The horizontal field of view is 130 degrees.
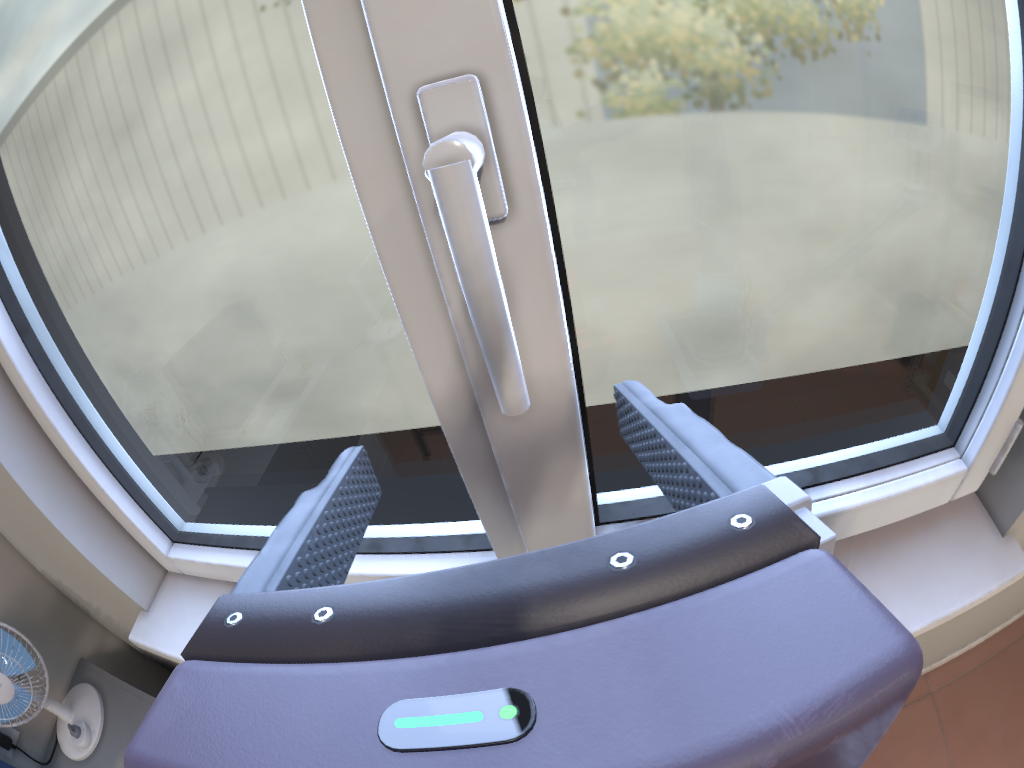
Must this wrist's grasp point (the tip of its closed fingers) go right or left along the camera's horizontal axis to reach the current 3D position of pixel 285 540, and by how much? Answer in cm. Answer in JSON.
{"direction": "left", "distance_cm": 5.7}

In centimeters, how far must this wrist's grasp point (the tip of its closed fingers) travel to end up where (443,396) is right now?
12.6

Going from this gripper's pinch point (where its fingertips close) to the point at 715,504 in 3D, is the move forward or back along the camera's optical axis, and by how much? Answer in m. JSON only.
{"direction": "back", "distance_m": 0.113}

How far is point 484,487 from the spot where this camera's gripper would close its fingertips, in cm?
18.4

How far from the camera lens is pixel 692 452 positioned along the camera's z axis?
0.111 meters

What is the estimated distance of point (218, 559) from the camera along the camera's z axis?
0.510 meters

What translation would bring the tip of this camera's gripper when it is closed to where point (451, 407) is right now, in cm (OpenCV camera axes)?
(-3.4, -0.8, 12.4)

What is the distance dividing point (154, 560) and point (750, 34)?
244.3 centimetres

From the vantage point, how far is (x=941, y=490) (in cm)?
32.9

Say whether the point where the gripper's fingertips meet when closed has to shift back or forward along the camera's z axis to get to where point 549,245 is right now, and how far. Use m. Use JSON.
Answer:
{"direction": "forward", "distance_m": 0.033}

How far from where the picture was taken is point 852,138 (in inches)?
57.11

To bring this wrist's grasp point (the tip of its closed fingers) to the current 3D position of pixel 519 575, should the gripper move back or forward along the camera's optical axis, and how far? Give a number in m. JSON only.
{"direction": "back", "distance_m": 0.117}

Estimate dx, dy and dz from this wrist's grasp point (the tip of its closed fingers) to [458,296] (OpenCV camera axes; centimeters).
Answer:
(-2.0, -7.0, 5.0)

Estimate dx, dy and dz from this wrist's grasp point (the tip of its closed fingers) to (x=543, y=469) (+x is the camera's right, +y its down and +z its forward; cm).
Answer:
(3.0, 3.6, 12.5)

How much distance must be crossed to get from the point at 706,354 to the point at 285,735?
241.8 cm

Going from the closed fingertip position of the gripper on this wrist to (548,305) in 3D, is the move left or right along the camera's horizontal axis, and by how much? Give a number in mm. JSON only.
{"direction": "right", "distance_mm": 27}

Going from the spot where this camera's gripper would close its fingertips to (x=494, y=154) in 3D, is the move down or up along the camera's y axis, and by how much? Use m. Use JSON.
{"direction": "up", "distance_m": 0.126}

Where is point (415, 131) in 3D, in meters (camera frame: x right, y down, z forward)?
(-0.045, -0.117, 0.183)

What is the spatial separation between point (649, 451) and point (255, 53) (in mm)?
2242

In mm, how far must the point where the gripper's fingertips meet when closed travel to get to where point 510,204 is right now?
112
